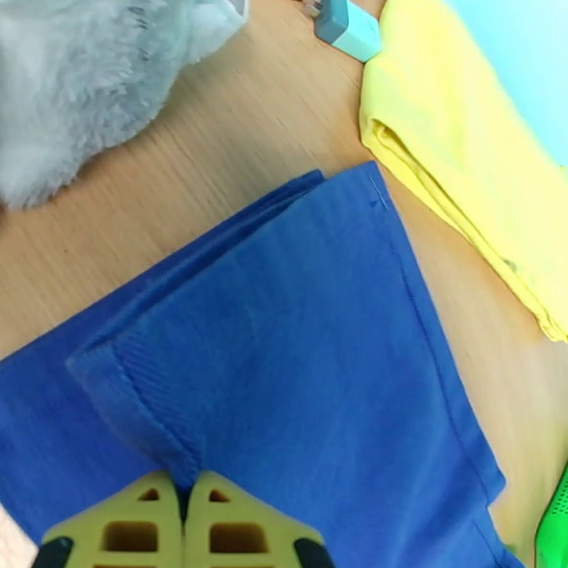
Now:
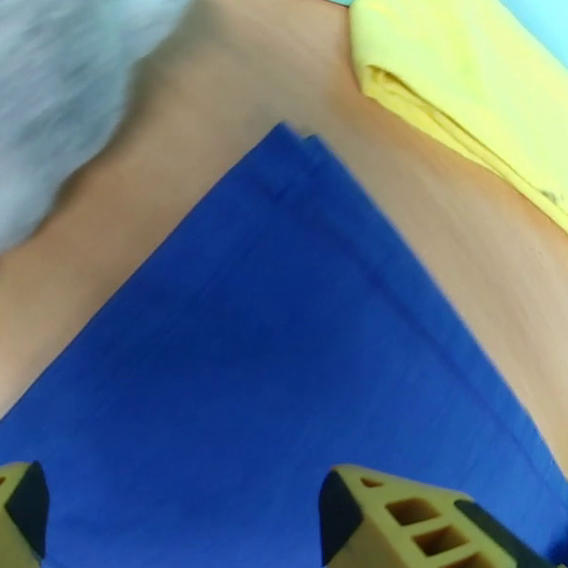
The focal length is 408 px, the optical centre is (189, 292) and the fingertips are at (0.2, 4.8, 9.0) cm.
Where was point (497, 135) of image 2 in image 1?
[472, 202]
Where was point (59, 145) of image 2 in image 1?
[111, 118]
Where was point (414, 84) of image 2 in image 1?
[408, 143]
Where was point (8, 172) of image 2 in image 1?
[56, 130]
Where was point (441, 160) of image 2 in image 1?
[417, 215]
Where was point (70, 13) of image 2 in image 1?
[167, 6]
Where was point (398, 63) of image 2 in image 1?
[398, 121]
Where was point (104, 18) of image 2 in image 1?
[182, 19]
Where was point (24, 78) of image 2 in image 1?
[111, 48]
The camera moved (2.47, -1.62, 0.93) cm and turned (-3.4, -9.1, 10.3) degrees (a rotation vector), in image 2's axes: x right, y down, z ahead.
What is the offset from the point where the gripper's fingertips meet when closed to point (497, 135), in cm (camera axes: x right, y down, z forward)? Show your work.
Same point in image 1: (472, 202)
Lens distortion: too large to triangulate
Estimated depth ≈ 17.6 cm
Right of the camera ≈ 19.1 cm
Down from the camera ≈ -9.7 cm
From the fingertips = (right, down, depth) - fingertips = (19.1, -9.7, 17.6) - (0.2, 4.8, 9.0) = (18.9, -14.5, 8.6) cm
Between the fingers? no
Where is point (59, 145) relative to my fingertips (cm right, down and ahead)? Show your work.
Same point in image 1: (111, 118)
Lens distortion: small
Corrected for the turn = (111, 118) rotated by (3.4, 9.1, -10.3) degrees = (143, 104)
Shift in x = 143 - 59 = 84 px
Pixels from centre = 143 - 189 = -46 px
Depth = (focal length × move right - pixels from centre × move ahead) / shift = (408 × 2.47 - (-46) × 0.93) / 84 = (1007.76 - (-42.78)) / 84 = 1050.54 / 84 = 12.5 cm
Right of the camera ≈ -4.4 cm
Down from the camera ≈ -5.0 cm
From the fingertips = (right, down, depth) - fingertips = (-4.4, -5.0, 12.5) - (0.2, 4.8, 9.0) = (-4.6, -9.8, 3.5) cm
Between the fingers? no
